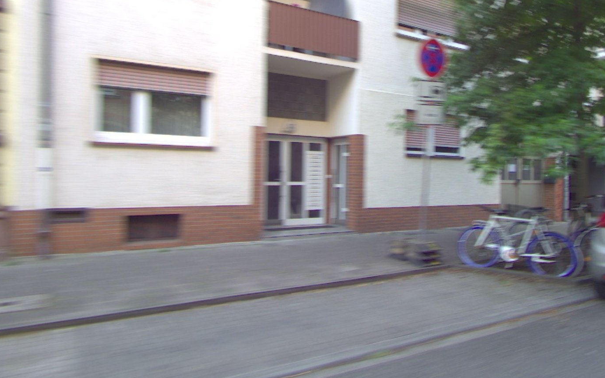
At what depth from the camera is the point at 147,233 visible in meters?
7.70

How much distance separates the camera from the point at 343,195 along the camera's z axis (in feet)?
34.3

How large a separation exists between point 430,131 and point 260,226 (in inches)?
197

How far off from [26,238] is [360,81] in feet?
22.5

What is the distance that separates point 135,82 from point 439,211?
25.0 ft

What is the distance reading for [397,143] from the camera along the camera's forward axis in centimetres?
1016

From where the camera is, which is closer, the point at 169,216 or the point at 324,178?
the point at 169,216

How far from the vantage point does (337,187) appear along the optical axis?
35.8 feet

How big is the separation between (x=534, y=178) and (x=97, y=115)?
486 inches

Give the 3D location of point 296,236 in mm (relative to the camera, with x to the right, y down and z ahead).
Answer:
(-110, 907, 8780)

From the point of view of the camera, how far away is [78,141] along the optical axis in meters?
6.99

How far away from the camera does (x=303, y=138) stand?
34.3 ft

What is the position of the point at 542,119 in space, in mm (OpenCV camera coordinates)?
(3372, -943, 5948)

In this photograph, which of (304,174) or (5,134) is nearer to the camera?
(5,134)

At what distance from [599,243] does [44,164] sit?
25.5ft

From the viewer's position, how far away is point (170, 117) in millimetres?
8079

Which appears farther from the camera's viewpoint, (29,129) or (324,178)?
(324,178)

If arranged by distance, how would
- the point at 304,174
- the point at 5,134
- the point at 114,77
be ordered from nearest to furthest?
1. the point at 5,134
2. the point at 114,77
3. the point at 304,174

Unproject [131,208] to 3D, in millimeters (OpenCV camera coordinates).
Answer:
(-2878, 311, 7403)

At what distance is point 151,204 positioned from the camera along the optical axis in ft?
24.8

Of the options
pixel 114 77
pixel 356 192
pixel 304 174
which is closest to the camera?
pixel 114 77

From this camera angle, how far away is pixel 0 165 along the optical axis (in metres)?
6.52

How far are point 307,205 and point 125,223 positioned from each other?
14.6ft
